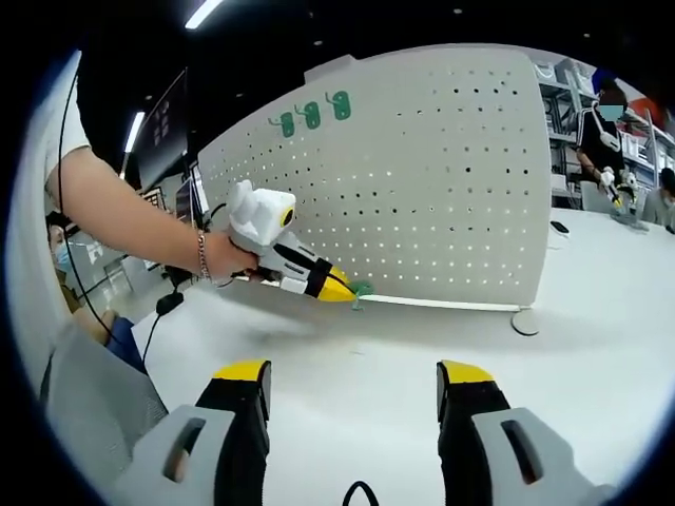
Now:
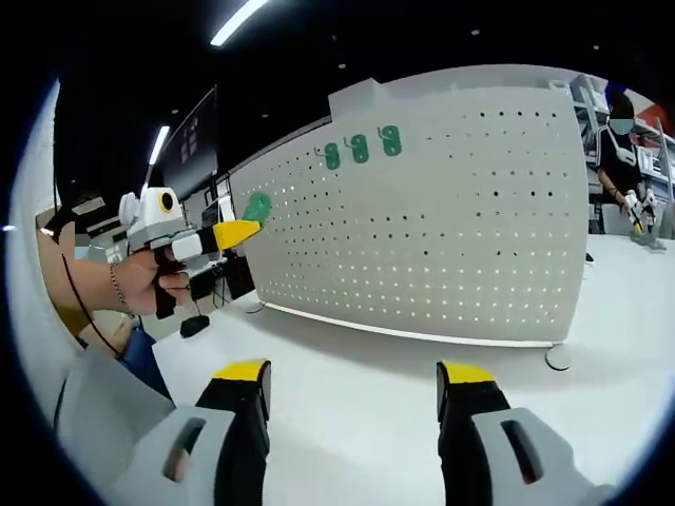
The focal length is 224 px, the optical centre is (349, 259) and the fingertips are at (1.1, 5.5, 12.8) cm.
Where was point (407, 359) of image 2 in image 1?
[375, 323]
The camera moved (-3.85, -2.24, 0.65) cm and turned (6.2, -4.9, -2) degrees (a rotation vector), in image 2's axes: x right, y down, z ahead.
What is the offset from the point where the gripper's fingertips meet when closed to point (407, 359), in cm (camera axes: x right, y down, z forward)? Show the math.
Match in image 1: (375, 323)
Lens distortion: too large to triangulate
Depth by eye ≈ 31.1 cm
Right of the camera ≈ 8.9 cm
Down from the camera ≈ 15.5 cm
From the fingertips = (right, down, depth) − fingertips = (8.9, 15.5, 31.1) − (1.1, 5.5, 12.8) = (7.8, 10.0, 18.3) cm
Would closing now pinch that exact spot? no
